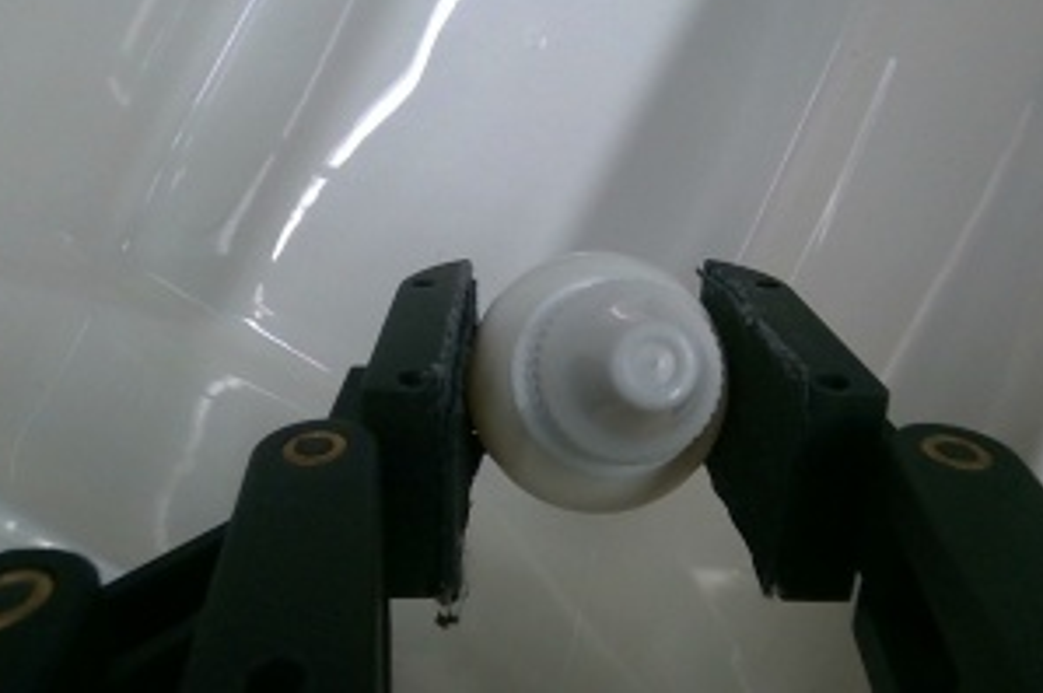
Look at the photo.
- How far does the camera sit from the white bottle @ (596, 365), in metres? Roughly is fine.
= 0.08
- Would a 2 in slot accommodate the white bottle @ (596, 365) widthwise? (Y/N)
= Y
